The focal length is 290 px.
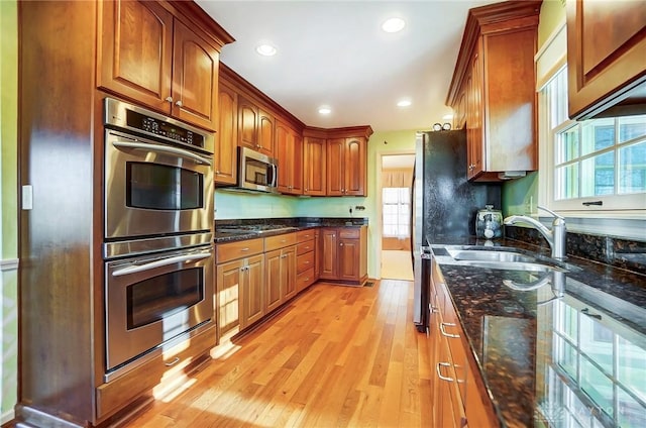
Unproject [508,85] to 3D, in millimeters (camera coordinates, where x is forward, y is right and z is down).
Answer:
(1906, 1208, -839)

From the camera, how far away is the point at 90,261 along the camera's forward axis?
1361mm

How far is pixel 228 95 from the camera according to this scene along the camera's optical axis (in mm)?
2744

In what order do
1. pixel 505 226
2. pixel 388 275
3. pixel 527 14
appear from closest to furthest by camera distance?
pixel 527 14 → pixel 505 226 → pixel 388 275

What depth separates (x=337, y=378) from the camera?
193 centimetres

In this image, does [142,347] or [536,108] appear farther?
[536,108]

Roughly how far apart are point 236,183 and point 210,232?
3.13 feet

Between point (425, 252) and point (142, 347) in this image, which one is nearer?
point (142, 347)

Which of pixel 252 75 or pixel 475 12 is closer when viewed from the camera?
pixel 475 12

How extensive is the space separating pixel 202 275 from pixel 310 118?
2845 mm

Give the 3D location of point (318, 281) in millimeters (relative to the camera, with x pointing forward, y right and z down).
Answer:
(4484, -70, 1030)

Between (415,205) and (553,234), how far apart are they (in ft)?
4.43

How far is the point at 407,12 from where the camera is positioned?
189 cm

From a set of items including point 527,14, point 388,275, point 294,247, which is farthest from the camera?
point 388,275

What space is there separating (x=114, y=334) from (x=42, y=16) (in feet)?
5.38

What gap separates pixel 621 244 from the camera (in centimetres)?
114

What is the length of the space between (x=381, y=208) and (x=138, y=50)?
383 cm

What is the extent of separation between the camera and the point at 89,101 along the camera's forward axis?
1371 mm

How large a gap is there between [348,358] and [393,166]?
628 centimetres

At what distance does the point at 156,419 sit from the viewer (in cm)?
153

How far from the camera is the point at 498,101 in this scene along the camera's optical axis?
1899 mm

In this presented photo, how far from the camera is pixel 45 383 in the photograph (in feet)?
4.85

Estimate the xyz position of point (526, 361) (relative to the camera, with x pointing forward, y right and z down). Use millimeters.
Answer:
(449, 313, 227)
